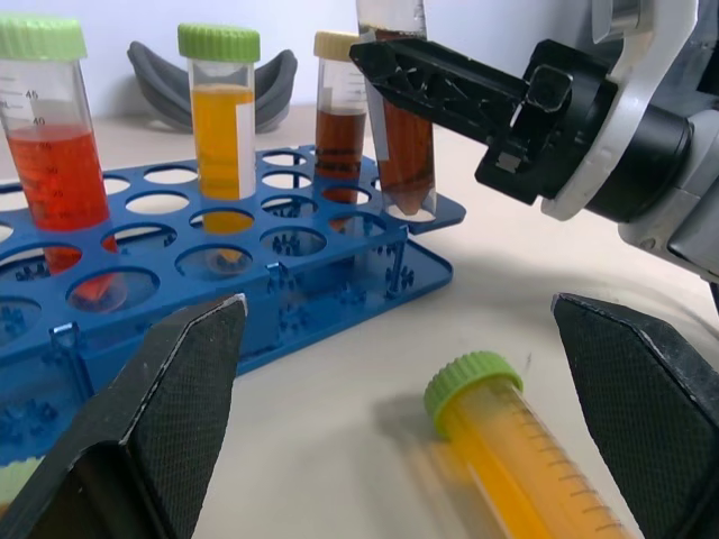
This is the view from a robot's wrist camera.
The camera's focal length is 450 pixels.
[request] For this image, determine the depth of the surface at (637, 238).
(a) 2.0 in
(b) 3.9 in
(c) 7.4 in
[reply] (c)
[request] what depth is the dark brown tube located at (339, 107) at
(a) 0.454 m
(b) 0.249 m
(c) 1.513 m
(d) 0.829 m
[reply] (b)
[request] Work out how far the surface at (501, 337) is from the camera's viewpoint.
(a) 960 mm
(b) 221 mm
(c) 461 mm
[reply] (b)
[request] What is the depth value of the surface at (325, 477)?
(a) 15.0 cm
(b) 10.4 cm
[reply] (a)
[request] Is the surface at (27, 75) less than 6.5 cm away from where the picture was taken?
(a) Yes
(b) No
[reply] (b)
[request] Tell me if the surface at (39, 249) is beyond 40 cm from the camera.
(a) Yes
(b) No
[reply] (b)
